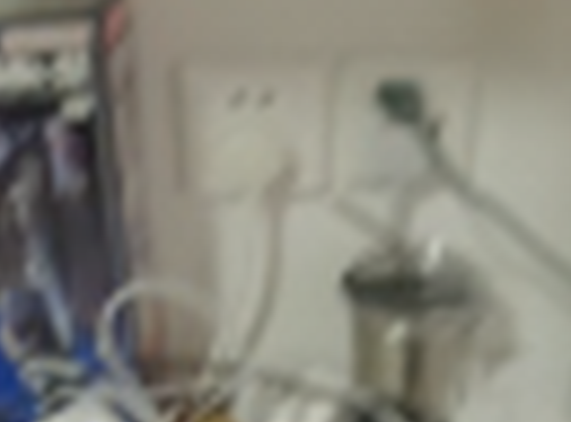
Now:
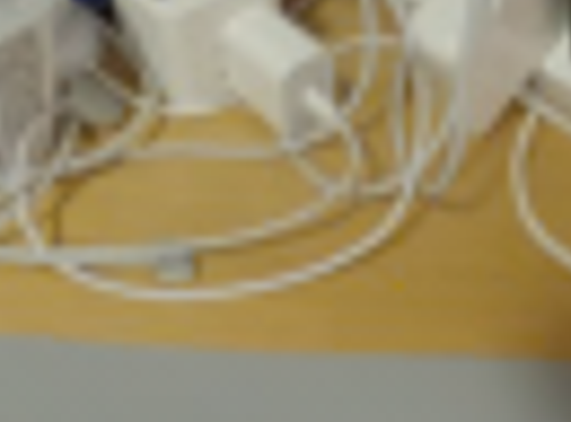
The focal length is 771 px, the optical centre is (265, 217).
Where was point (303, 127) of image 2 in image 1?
out of view
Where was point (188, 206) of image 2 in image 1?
out of view
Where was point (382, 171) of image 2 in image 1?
out of view
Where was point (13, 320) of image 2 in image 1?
out of view
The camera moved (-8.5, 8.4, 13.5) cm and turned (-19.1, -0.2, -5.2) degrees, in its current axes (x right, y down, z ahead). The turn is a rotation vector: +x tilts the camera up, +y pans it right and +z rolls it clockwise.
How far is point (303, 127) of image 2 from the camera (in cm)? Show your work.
Same point in image 1: out of view, so can't triangulate
Depth by eye ≈ 32.4 cm
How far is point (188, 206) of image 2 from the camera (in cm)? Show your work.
Same point in image 1: out of view, so can't triangulate
Depth by eye ≈ 30.8 cm
